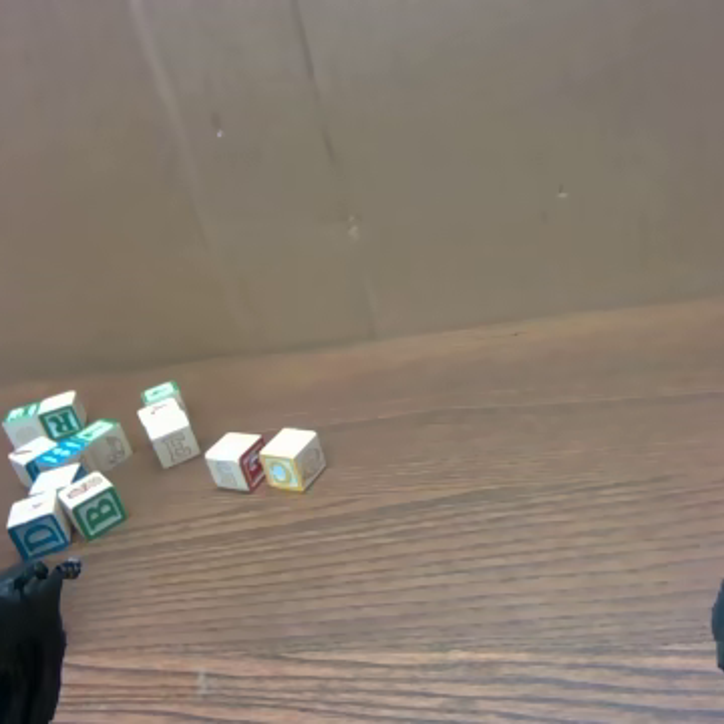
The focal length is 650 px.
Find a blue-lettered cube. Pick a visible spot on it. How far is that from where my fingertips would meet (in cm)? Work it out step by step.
Where the fingertips would meet: at (403, 599), depth ≈ 9.5 cm
Blue-lettered cube: at (37, 519), depth ≈ 42.8 cm
Forward = object depth - fingertip depth = 42.8 - 9.5 = 33.3 cm
Right of the fingertips ≈ -24.2 cm
Down from the fingertips ≈ 7.1 cm
Straight-line distance = sqrt(forward^2 + right^2 + down^2) = sqrt(33.3^2 + (-24.2)^2 + 7.1^2) = 41.8 cm
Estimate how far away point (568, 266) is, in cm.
59.5
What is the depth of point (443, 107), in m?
0.547
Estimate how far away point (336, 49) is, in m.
0.538
